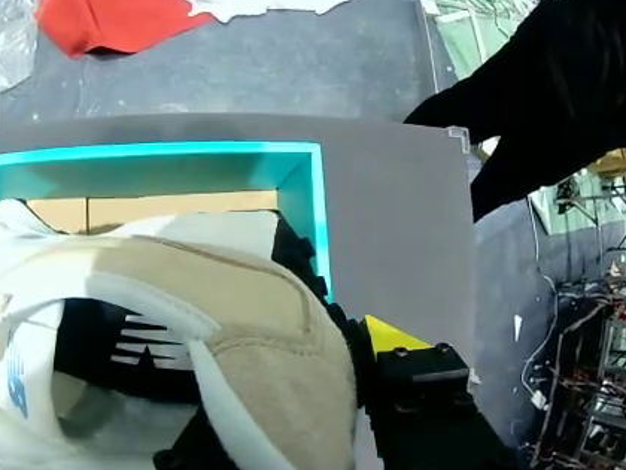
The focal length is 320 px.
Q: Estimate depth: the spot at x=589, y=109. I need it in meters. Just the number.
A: 0.361
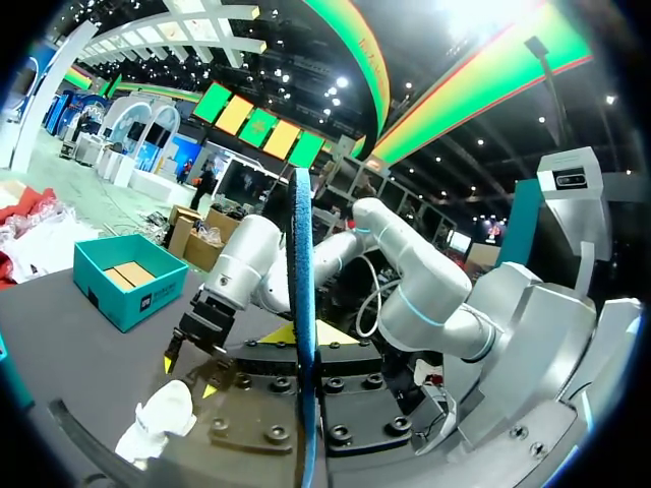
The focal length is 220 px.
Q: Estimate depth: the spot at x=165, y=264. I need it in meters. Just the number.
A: 0.706
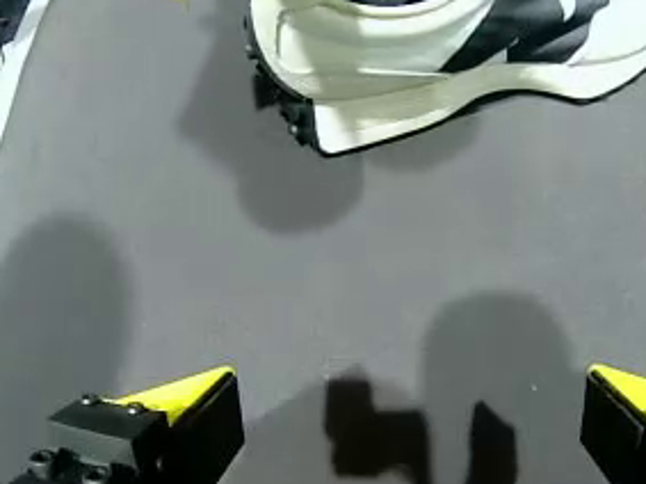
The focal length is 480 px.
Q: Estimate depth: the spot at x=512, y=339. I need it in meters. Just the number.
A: 0.217
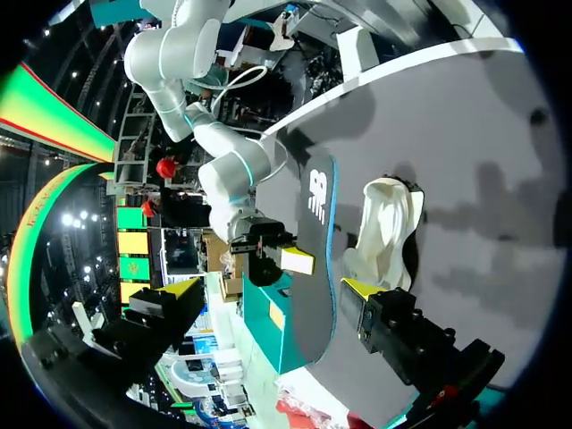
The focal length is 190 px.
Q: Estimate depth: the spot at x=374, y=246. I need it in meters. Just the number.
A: 0.308
